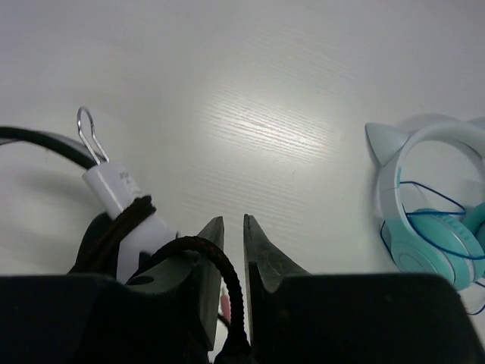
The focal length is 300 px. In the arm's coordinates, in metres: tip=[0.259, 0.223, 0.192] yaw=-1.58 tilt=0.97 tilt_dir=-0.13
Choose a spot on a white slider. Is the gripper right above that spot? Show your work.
White slider: at (114, 185)
Where the gripper would land: (212, 216)
Error right in the picture ≈ -0.065 m
Error up in the picture ≈ 0.021 m
Picture right, in the arm's axes = (cos(yaw), sin(yaw)) = (cos(-1.58), sin(-1.58)) = (-0.009, -1.000)
Picture up, in the arm's axes = (-sin(yaw), cos(yaw)) = (1.000, -0.009)
Move = error right × picture right + error up × picture up = -0.065 × (-0.009, -1.000) + 0.021 × (1.000, -0.009) = (0.022, 0.065) m
Goal = tip + move = (0.259, 0.223) + (0.022, 0.065) = (0.281, 0.288) m
Length of the move = √(0.022² + 0.065²) = 0.069 m
Lined up (within 0.02 m)? 0.069 ≥ 0.02, so no
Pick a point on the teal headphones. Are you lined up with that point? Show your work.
Teal headphones: at (415, 244)
Where the gripper would land: (212, 216)
Error right in the picture ≈ 0.199 m
Error up in the picture ≈ -0.028 m
Picture right, in the arm's axes = (cos(yaw), sin(yaw)) = (cos(-1.58), sin(-1.58)) = (-0.009, -1.000)
Picture up, in the arm's axes = (-sin(yaw), cos(yaw)) = (1.000, -0.009)
Move = error right × picture right + error up × picture up = 0.199 × (-0.009, -1.000) + (-0.028) × (1.000, -0.009) = (-0.030, -0.199) m
Goal = tip + move = (0.259, 0.223) + (-0.030, -0.199) = (0.229, 0.024) m
Length of the move = √((-0.030)² + (-0.199)²) = 0.201 m
Lined up (within 0.02 m)? 0.201 ≥ 0.02, so no
